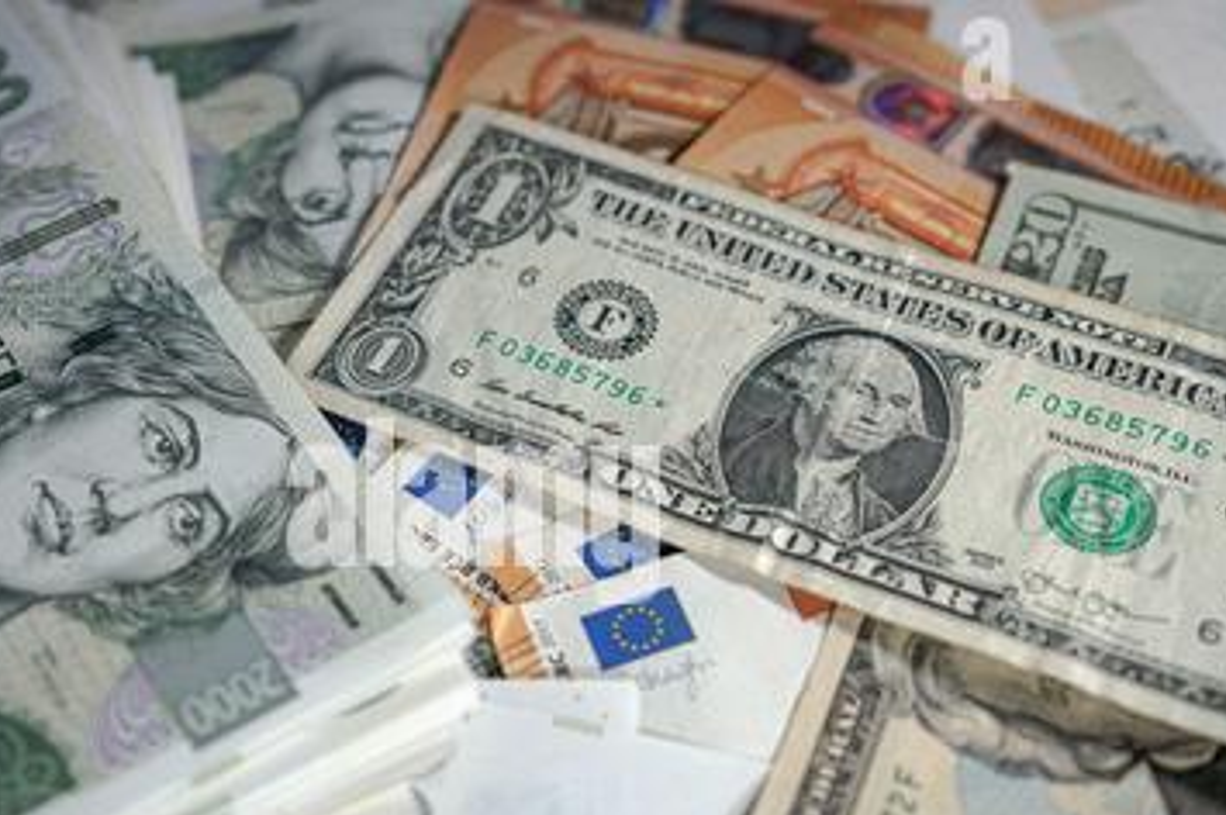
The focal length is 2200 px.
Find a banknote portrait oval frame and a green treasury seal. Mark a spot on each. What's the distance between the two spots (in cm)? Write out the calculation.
Banknote portrait oval frame: pixel (761, 391), depth ≈ 33.2 cm
Green treasury seal: pixel (1099, 509), depth ≈ 31.9 cm
Offset across the image ≈ 5.1 cm
Depth offset = 33.2 - 31.9 = 1.3 cm
Straight-line distance = sqrt(offset across the image^2 + depth offset^2) = sqrt(5.1^2 + 1.3^2) = 5.3 cm
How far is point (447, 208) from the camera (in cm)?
35.5
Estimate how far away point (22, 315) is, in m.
0.34
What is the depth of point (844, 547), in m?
0.32
